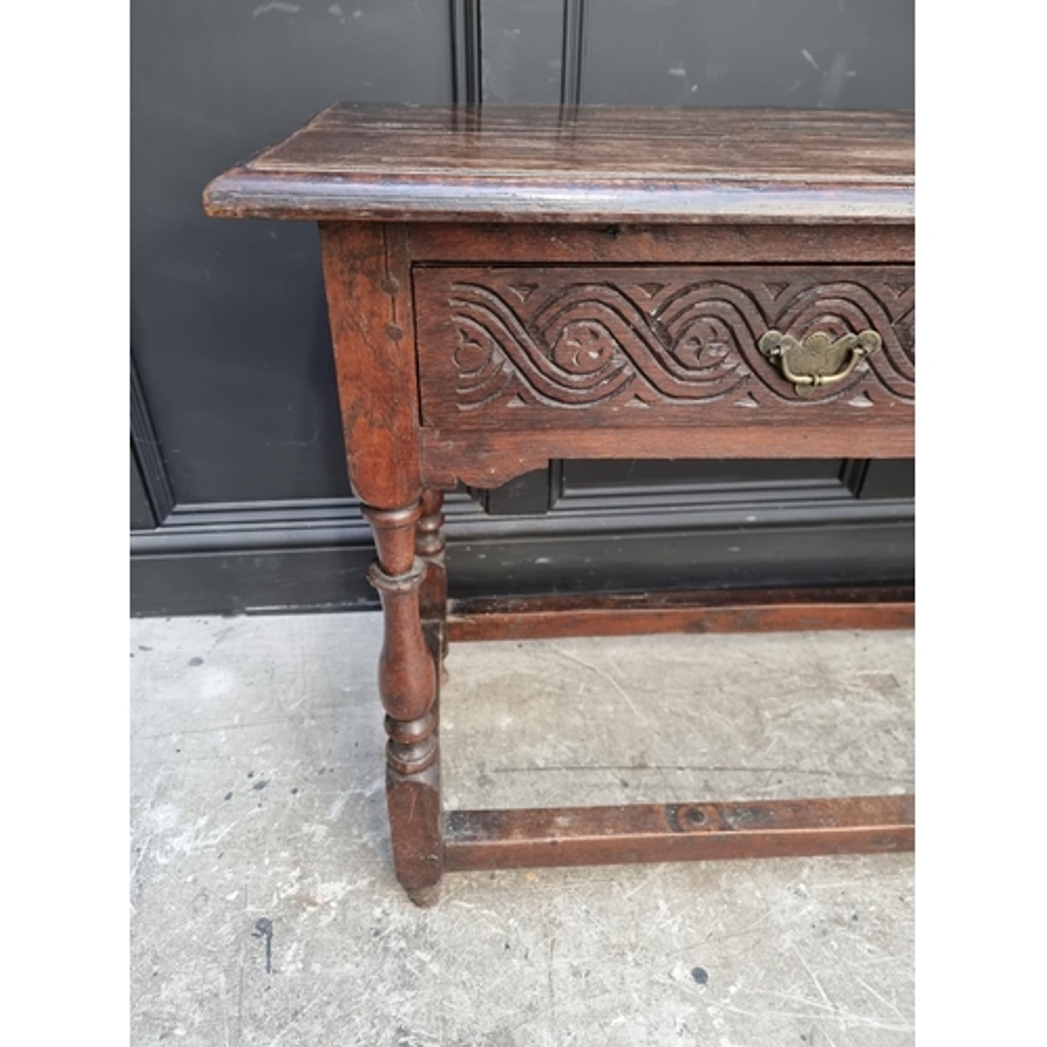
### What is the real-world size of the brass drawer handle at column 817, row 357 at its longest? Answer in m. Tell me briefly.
Around 0.104 m, longest side.

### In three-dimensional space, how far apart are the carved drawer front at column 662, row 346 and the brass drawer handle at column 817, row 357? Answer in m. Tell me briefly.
I get 0.148 m.

